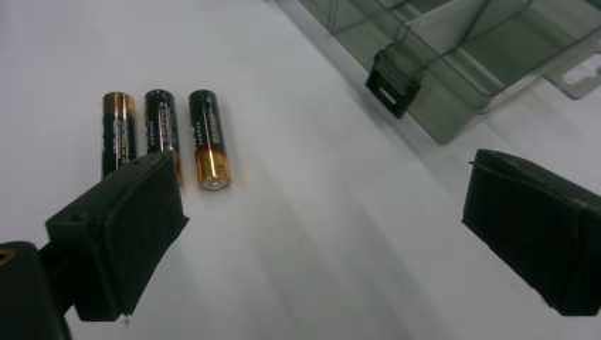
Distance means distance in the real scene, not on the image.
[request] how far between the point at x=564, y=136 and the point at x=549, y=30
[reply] around 5.8 centimetres
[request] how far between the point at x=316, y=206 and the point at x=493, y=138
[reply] around 10.3 centimetres
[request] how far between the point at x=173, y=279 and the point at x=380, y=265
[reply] around 8.6 centimetres
